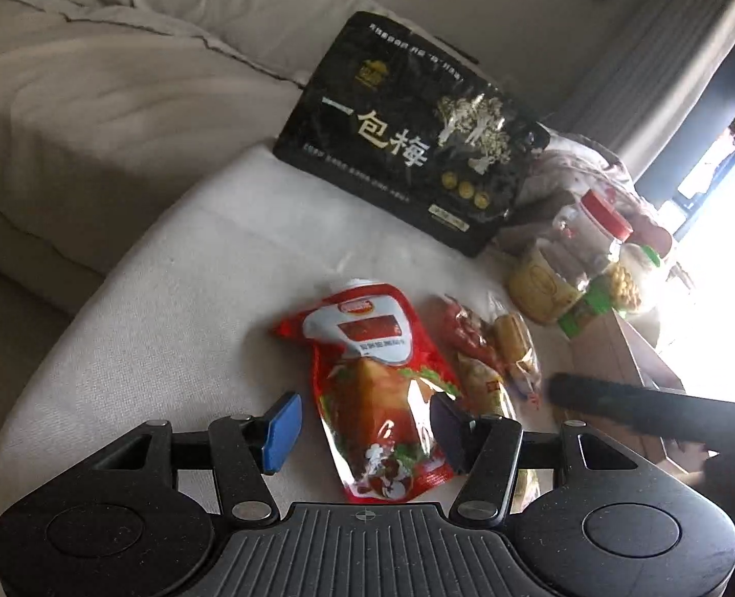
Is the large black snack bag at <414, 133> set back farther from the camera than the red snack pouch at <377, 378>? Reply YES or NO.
YES
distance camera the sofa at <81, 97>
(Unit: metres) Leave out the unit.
0.360
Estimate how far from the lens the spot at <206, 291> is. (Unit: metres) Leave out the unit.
0.194
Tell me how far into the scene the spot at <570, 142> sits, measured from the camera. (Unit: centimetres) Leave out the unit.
49.2
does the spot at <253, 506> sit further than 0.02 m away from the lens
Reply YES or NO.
YES
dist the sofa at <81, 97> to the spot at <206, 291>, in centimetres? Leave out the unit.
44.5
